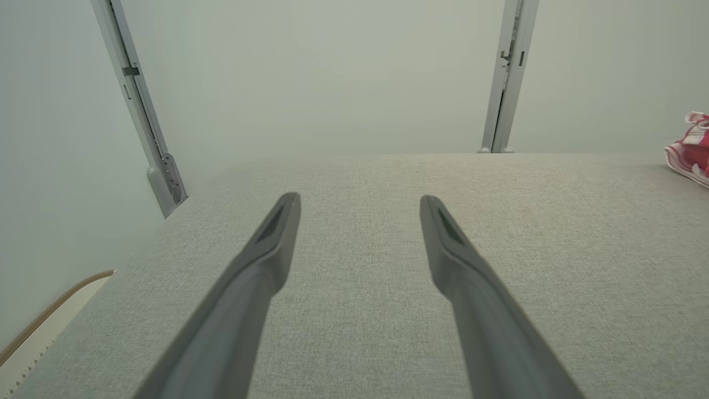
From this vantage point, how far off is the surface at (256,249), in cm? 7.9 cm.
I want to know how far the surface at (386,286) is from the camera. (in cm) 27.0 cm.
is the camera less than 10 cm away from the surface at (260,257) Yep.
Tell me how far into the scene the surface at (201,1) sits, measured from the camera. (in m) 0.707 m.
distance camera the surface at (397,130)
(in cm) 85.6 cm.
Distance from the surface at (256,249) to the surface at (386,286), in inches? 8.2 in.
